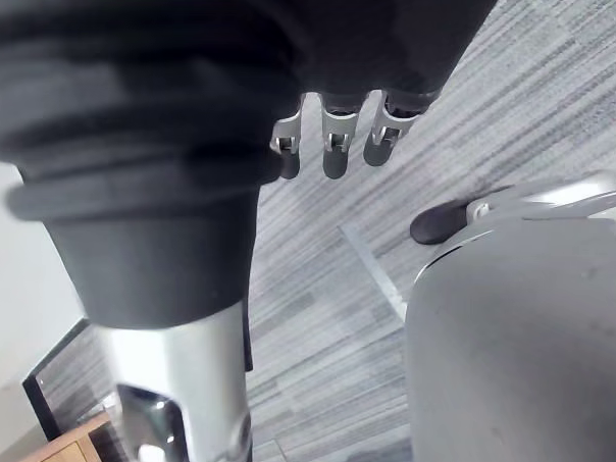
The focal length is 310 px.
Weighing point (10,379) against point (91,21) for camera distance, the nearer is point (91,21).
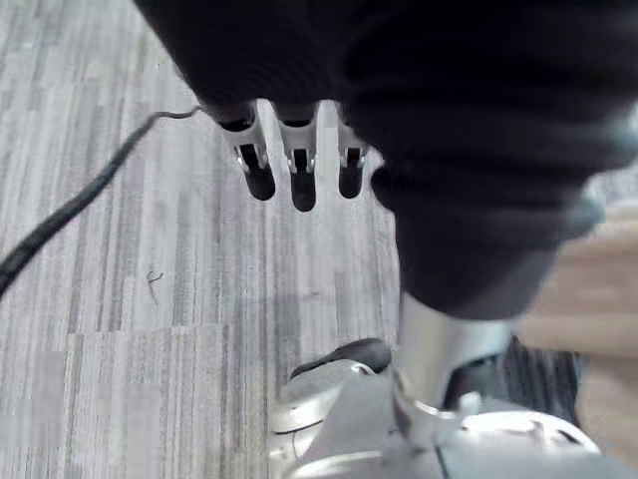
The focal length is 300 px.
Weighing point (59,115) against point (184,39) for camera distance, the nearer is point (184,39).
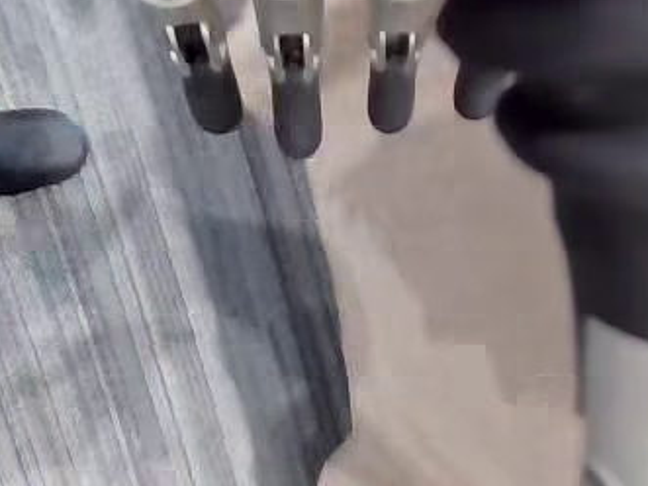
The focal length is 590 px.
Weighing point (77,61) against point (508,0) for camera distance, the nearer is point (508,0).
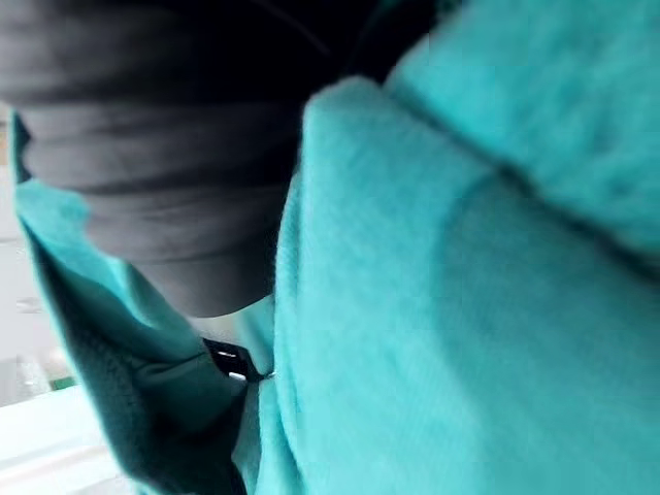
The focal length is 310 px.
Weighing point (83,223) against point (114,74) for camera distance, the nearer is point (114,74).
